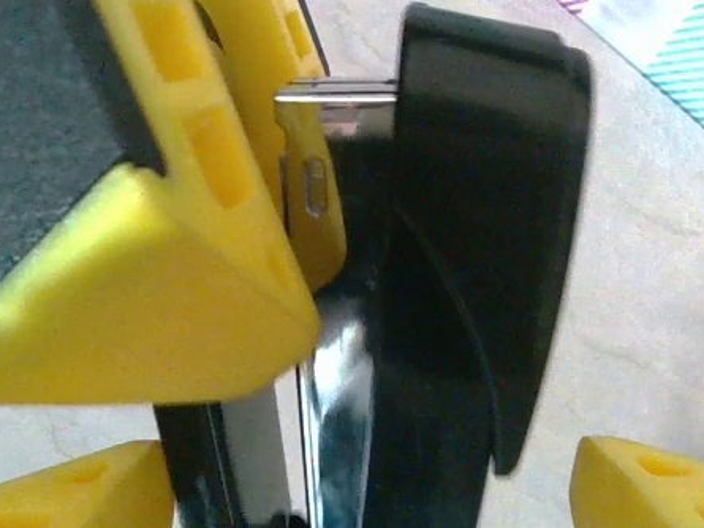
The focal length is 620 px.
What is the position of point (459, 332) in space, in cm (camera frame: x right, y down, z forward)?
(1.5, 0.9, 8.4)

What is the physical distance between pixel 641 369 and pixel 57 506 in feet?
1.227

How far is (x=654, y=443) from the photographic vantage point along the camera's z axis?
0.352 metres

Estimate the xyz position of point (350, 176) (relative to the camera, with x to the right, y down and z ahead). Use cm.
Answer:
(0.0, -1.2, 8.4)

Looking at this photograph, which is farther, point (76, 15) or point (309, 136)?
point (309, 136)

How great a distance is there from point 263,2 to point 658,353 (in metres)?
0.371

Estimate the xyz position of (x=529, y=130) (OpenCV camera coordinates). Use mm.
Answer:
(21, -16, 72)

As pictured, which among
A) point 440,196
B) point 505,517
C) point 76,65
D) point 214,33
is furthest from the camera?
point 505,517

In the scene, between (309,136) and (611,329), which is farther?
(611,329)

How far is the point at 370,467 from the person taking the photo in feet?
0.310

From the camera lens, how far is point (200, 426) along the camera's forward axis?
0.087 meters

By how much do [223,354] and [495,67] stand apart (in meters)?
0.046

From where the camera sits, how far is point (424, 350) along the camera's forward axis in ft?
0.282

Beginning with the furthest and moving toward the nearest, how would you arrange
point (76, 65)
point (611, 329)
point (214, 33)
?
point (611, 329)
point (214, 33)
point (76, 65)

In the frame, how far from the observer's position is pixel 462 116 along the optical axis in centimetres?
7.3

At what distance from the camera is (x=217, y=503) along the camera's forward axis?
93 millimetres

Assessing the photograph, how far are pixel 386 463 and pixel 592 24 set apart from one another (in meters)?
0.612

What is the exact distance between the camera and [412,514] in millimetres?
97

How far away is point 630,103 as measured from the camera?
1.757ft

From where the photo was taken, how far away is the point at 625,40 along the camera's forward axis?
575mm

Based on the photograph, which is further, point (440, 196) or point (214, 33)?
point (214, 33)

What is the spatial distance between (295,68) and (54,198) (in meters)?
0.061
